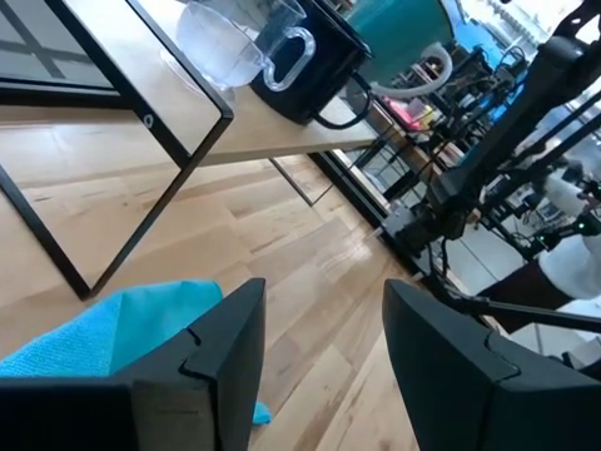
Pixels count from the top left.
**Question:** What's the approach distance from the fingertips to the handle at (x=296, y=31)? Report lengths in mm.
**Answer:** 208 mm ahead.

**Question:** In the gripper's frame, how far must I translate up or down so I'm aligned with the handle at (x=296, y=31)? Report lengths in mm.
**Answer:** Shift 88 mm up.

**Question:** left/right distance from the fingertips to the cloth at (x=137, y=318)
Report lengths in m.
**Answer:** 0.122 m left.

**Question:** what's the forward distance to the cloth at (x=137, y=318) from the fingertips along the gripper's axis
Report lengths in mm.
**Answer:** It's 151 mm.

